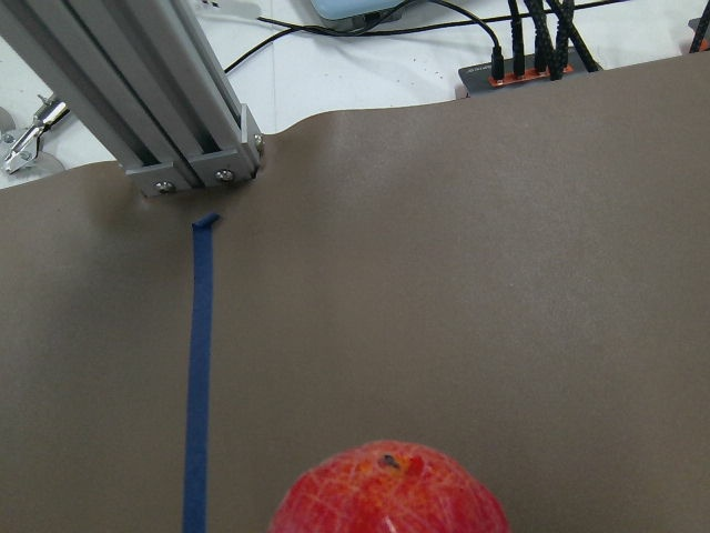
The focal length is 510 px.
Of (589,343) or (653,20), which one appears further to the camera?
(653,20)

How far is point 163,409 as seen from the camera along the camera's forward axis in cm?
23.0

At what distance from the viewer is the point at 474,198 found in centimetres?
24.9

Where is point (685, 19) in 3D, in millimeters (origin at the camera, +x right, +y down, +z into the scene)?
(264, -196, 407)

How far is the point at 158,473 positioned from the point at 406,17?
0.417 m

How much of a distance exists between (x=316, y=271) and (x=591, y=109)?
0.530 feet

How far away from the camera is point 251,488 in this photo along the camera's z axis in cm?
20.9

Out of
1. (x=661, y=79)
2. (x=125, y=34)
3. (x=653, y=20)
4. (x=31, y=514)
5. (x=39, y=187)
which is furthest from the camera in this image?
(x=653, y=20)

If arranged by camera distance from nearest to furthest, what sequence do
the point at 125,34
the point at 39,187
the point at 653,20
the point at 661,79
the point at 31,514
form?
the point at 125,34
the point at 31,514
the point at 661,79
the point at 39,187
the point at 653,20

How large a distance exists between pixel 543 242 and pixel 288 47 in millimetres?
341

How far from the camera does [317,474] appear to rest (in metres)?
0.150

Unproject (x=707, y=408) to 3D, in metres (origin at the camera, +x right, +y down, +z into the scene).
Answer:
(0.134, 0.055, 0.194)

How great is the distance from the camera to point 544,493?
0.191m

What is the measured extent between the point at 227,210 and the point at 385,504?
0.175 meters

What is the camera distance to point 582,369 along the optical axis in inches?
8.17

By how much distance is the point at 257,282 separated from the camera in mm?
249

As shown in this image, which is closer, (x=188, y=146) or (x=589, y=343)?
(x=589, y=343)

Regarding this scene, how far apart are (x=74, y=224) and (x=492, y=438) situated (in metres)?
0.240

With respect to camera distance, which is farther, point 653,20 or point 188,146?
point 653,20

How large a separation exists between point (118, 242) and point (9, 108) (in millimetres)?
341

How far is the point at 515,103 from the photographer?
269 millimetres

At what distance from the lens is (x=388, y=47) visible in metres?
0.451

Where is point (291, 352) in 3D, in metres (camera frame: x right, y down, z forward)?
(-0.029, 0.040, 0.231)
